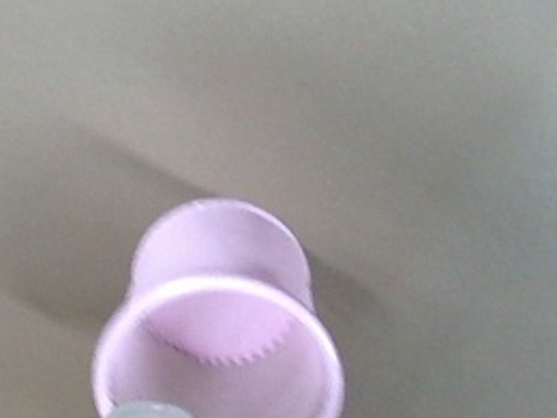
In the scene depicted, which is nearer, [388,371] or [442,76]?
[442,76]

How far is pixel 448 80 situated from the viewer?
14.11 inches

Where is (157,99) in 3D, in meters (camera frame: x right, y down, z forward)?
(-0.052, -0.046, 0.355)

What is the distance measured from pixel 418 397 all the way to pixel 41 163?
21.1 centimetres

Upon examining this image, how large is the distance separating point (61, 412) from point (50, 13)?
0.192 meters

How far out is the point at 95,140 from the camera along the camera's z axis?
359 millimetres

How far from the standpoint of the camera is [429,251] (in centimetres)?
38.3

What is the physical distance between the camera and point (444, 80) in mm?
358

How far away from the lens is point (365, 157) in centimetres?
36.7

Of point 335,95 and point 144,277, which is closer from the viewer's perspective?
point 144,277

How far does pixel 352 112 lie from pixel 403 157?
3.0 centimetres

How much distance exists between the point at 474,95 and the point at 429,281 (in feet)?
0.282

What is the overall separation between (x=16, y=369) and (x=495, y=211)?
0.237m

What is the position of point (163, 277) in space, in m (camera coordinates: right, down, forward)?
(-0.041, 0.025, 0.295)

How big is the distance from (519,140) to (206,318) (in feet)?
0.518

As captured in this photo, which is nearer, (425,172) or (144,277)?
(144,277)

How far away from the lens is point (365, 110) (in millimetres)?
360

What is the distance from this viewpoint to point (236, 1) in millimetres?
343

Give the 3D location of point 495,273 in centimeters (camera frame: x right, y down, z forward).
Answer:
(9.8, 3.0, 38.8)

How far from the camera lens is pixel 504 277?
38.9 centimetres

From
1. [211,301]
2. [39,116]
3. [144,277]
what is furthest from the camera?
[211,301]

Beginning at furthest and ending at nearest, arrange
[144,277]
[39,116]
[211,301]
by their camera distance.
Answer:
[211,301] > [39,116] > [144,277]

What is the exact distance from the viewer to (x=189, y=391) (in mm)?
363
